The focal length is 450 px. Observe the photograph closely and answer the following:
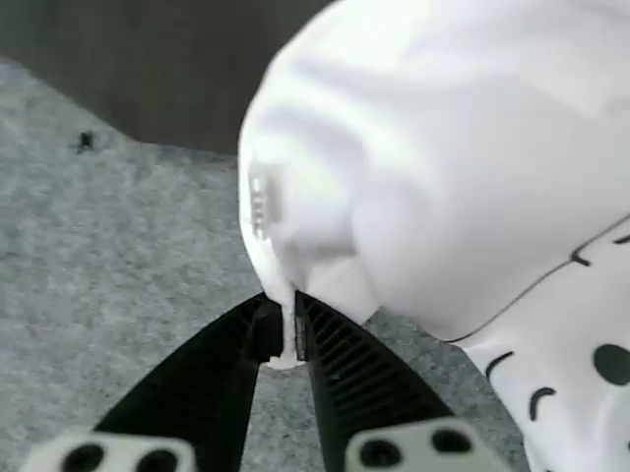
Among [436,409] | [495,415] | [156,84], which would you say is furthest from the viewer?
[495,415]

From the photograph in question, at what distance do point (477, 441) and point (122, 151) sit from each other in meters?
0.124

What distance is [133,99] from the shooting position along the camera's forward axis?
0.420 ft

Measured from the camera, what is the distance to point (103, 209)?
14.7 centimetres

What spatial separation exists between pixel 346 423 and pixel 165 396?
0.115 feet

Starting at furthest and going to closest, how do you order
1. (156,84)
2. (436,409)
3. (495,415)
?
1. (495,415)
2. (156,84)
3. (436,409)

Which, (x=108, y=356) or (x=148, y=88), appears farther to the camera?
(x=108, y=356)

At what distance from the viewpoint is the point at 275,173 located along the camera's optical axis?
0.408 ft

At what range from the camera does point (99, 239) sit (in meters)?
0.151

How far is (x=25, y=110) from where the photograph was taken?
139mm

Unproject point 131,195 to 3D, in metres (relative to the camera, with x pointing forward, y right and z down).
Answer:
(0.145, -0.056, -0.011)

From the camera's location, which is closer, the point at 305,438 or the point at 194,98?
the point at 194,98

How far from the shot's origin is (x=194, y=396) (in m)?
0.088

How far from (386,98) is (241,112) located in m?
0.042

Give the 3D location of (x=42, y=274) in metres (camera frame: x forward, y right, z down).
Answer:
(0.156, -0.090, 0.015)

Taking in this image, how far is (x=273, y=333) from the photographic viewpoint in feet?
0.396

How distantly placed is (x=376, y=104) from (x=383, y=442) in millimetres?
80

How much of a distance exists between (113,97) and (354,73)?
6.8 cm

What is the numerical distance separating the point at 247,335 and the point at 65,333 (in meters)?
0.092

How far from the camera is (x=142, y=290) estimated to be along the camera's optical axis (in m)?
0.156

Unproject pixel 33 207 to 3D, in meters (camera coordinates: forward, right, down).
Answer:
(0.148, -0.089, -0.007)

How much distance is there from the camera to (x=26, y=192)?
147 millimetres
